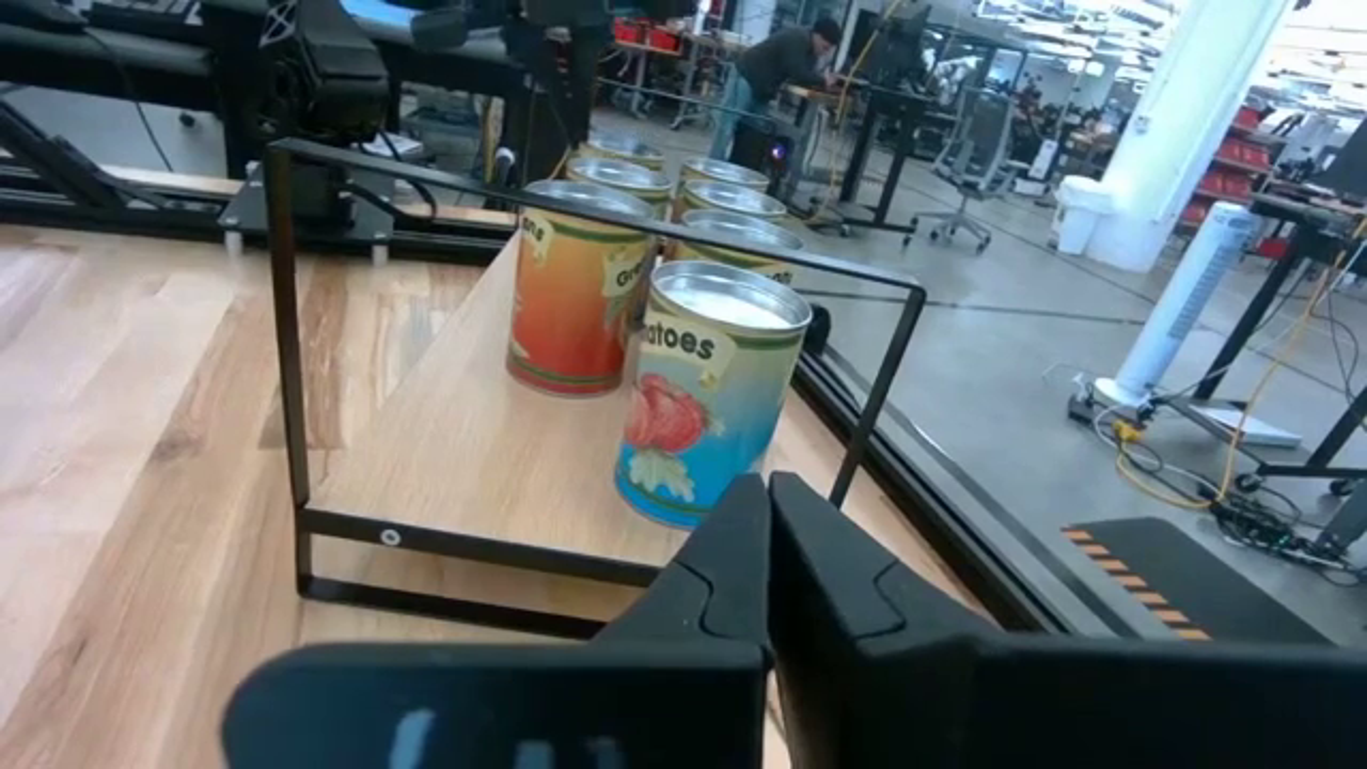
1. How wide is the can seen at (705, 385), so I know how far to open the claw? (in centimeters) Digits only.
6.1
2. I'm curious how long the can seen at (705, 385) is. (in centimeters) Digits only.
11.6
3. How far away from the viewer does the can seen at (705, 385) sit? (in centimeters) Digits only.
27.1
